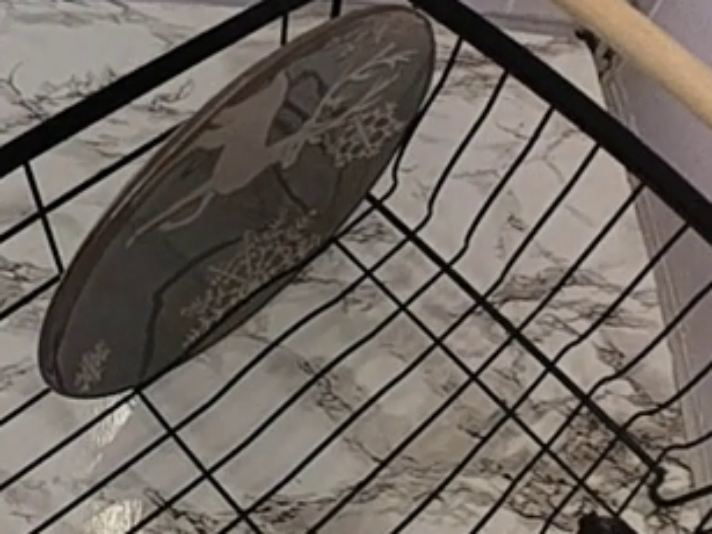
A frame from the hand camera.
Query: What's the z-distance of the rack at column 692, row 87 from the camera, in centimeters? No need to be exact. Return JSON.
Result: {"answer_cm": 29}
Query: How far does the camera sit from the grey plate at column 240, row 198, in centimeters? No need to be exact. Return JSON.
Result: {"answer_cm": 31}
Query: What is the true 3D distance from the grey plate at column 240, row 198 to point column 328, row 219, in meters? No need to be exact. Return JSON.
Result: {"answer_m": 0.09}
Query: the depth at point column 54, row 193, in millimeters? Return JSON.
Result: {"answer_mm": 433}
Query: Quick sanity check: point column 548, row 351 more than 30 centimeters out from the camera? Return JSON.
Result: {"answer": true}
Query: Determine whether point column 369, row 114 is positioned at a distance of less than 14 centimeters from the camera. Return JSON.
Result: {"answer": false}
